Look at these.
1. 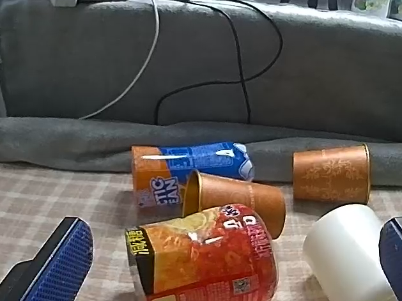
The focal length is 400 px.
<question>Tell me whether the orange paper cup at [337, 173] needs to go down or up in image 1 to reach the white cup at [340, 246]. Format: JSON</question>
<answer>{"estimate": "down"}</answer>
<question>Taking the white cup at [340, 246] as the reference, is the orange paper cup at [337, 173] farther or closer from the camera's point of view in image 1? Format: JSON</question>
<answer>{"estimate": "farther"}</answer>
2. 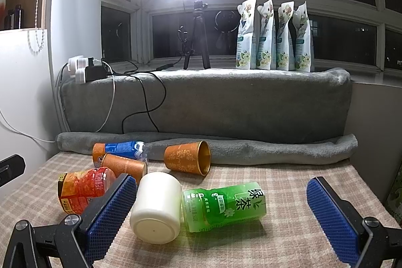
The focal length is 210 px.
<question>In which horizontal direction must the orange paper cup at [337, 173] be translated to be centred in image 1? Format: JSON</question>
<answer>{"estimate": "left"}</answer>
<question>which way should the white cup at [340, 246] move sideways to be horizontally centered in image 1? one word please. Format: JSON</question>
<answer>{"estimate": "left"}</answer>
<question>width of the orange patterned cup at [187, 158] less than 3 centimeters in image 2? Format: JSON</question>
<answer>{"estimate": false}</answer>
